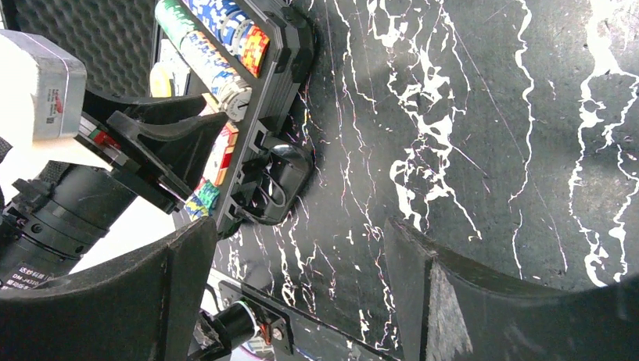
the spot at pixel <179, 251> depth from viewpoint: 107 millimetres
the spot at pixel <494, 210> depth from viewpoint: 245 millimetres
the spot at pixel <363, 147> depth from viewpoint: 314 millimetres
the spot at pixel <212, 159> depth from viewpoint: 395 millimetres
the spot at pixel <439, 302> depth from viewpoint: 83 millimetres
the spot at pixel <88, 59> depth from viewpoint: 494 millimetres
